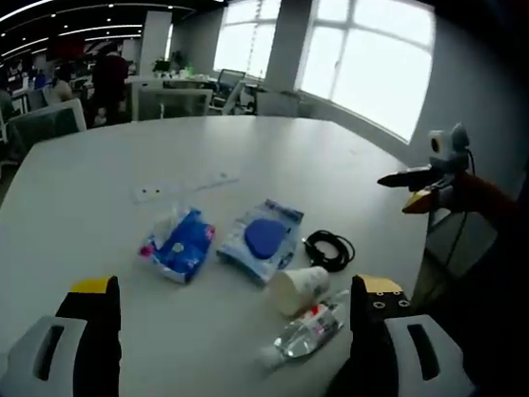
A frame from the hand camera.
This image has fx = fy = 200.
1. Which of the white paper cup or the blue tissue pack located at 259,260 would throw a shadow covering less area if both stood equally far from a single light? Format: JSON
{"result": "the white paper cup"}
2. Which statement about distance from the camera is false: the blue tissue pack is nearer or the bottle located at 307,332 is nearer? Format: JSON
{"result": "the blue tissue pack is nearer"}
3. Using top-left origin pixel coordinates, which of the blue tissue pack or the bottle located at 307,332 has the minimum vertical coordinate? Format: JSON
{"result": "the blue tissue pack"}
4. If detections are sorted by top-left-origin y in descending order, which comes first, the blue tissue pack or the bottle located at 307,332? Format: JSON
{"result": "the bottle"}
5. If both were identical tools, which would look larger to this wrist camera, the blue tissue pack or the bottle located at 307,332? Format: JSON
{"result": "the bottle"}
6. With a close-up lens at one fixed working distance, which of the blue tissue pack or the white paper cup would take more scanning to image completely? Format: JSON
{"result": "the blue tissue pack"}
